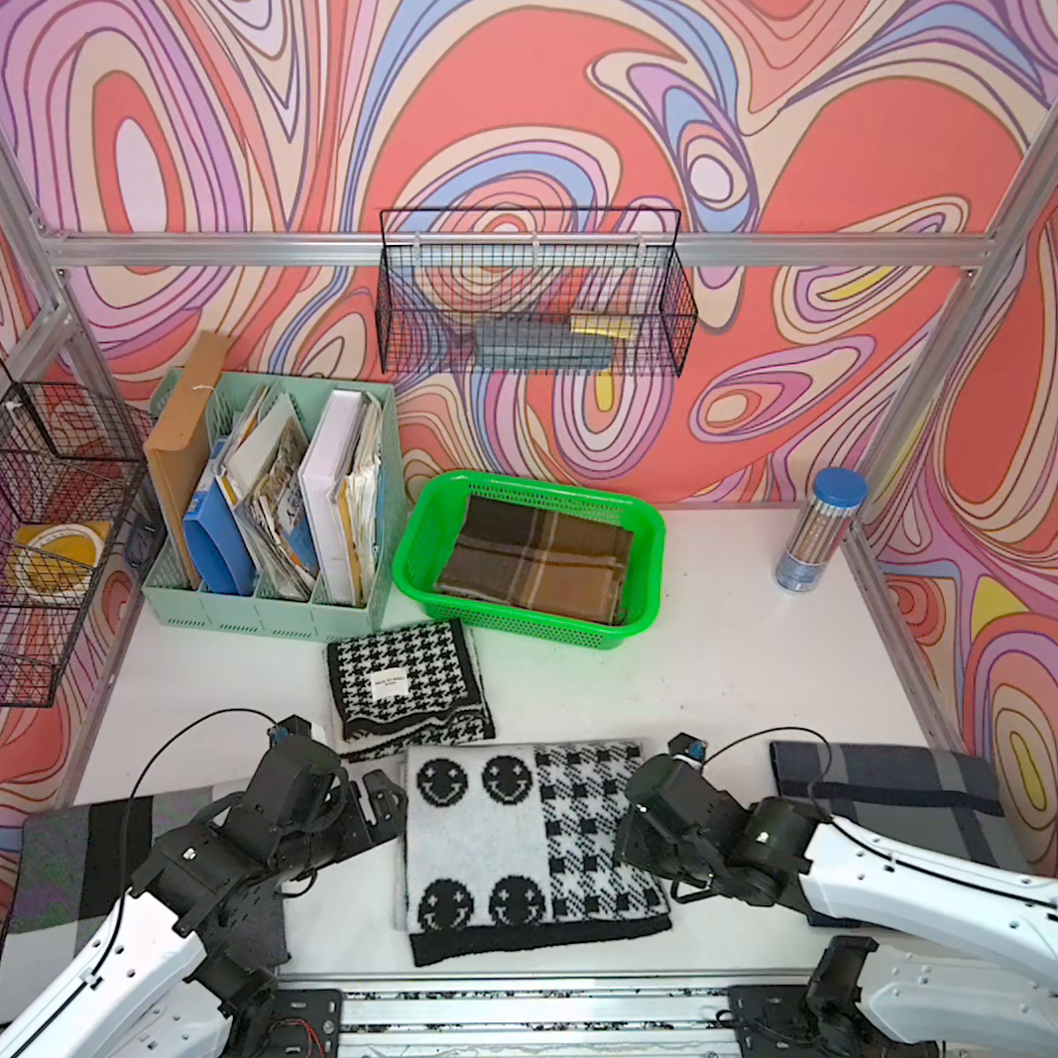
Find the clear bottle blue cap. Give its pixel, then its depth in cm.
(839, 492), 98.1 cm
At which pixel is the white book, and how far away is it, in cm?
(341, 467), 90.6 cm
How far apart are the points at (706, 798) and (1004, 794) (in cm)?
55.3
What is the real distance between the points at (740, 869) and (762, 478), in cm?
80.3
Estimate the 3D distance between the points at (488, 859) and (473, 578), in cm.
39.5
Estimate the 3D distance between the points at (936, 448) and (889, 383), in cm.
11.9
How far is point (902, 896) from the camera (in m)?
0.51
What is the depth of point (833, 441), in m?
1.17
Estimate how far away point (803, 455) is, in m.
1.20
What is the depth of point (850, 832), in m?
0.56
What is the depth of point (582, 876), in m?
0.81
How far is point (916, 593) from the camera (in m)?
1.10
